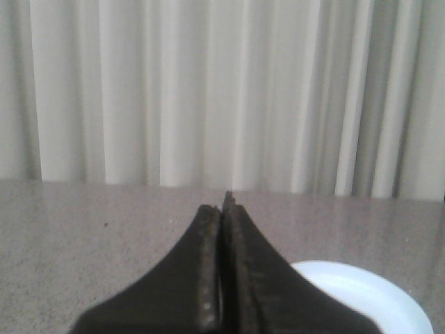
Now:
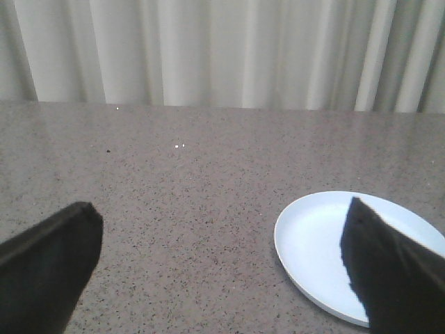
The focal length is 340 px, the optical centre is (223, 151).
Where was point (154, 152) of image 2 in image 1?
[148, 226]
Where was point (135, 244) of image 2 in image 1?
hidden
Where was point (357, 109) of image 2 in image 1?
[337, 192]
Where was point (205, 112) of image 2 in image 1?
[198, 192]
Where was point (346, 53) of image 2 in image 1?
[323, 144]
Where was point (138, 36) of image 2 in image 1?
[141, 125]
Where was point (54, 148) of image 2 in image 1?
[55, 222]
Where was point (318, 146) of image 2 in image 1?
[301, 224]
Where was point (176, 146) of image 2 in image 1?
[170, 221]
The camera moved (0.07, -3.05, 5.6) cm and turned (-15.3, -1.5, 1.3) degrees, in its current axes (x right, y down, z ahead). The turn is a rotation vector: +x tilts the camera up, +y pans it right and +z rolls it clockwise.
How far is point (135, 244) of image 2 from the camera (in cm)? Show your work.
Same point in image 1: hidden, so can't triangulate
Estimated depth: about 38.9 cm
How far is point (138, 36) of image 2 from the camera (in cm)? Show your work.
Same point in image 1: (141, 125)
Lens distortion: small
Without the rotation = (141, 125) rotated by (15.3, 1.5, -1.3) degrees = (144, 32)
Shift in x = 144 - 138 = 6 px, too small to triangulate
Estimated depth: about 71.2 cm
